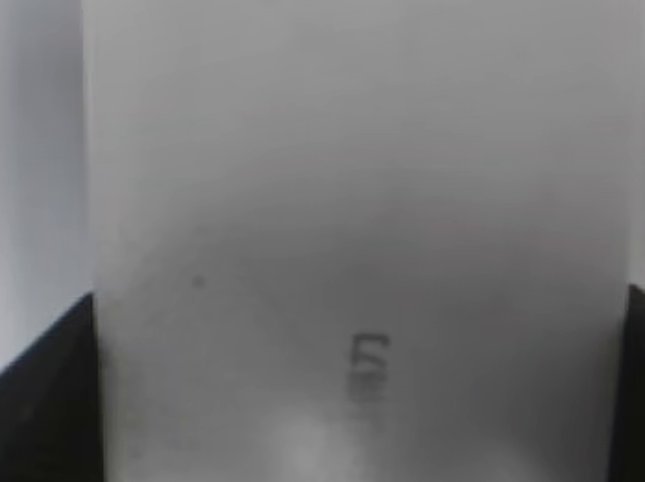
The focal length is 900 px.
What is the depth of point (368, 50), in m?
0.093
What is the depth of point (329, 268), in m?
0.097
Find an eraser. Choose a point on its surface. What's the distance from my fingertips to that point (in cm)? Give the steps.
Where the fingertips would meet: at (359, 348), depth ~ 12.1 cm
Eraser: at (366, 172), depth ~ 9.5 cm
Forward = object depth - fingertip depth = 9.5 - 12.1 = -2.6 cm
Right of the fingertips ~ 0.1 cm
Down from the fingertips ~ -2.4 cm
Distance = sqrt(forward**2 + right**2 + down**2) = sqrt((-2.6)**2 + 0.1**2 + (-2.4)**2) = 3.5 cm
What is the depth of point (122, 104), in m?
0.094
